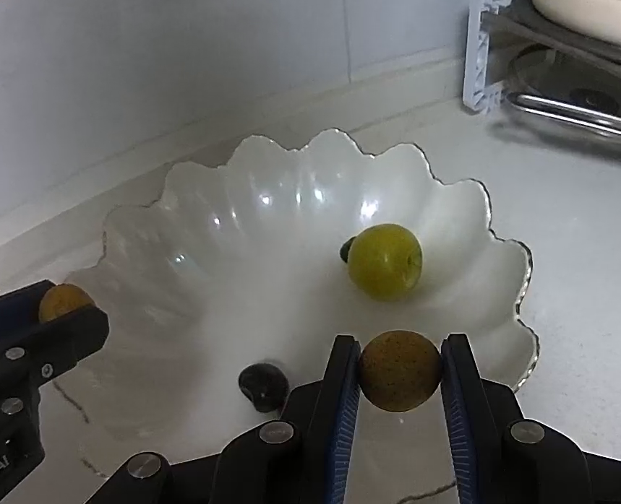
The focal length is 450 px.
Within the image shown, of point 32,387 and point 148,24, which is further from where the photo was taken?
point 148,24

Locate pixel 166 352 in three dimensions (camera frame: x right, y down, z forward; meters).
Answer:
(-0.100, 0.068, 0.289)

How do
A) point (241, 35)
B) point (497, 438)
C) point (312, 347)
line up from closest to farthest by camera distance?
point (497, 438) → point (312, 347) → point (241, 35)

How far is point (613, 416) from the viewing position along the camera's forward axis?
0.694ft

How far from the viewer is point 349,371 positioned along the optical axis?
106mm

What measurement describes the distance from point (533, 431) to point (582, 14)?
34.5 centimetres

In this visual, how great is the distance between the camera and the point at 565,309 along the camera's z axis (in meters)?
0.270

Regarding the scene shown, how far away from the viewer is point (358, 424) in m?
0.238

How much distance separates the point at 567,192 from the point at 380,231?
20.3 cm

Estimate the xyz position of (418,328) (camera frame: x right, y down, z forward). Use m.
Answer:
(0.067, 0.049, 0.272)

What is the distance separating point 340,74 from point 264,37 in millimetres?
94

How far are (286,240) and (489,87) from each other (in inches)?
10.88

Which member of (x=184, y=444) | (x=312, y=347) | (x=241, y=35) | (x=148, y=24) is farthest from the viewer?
(x=241, y=35)

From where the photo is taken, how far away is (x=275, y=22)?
359 millimetres

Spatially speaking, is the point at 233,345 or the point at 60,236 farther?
the point at 60,236

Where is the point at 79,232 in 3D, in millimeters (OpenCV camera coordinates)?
(-225, -15, 389)

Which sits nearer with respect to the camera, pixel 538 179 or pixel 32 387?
pixel 32 387

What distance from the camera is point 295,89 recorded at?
413 mm

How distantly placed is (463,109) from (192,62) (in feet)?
0.976

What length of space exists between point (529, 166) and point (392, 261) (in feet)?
0.690

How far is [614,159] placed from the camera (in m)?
0.369

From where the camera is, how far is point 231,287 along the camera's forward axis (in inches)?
12.64

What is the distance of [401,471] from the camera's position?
0.625 ft
